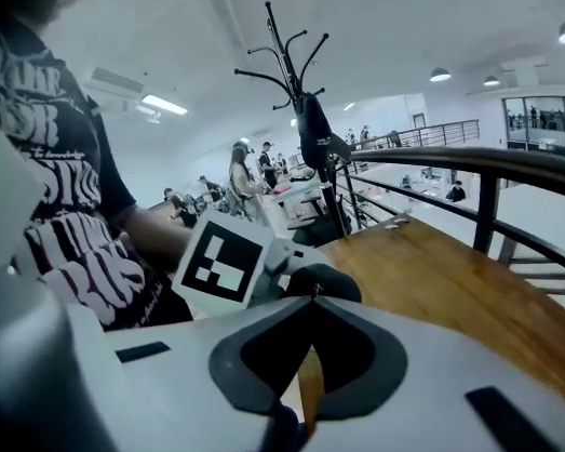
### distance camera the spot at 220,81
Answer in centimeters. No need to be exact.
284 cm

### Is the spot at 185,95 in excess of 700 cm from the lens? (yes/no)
no

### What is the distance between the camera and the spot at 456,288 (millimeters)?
252 mm

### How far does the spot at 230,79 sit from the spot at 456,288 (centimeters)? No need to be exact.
461 cm

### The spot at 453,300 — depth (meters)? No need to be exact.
0.24 m

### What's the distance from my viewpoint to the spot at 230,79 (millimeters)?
2869 mm

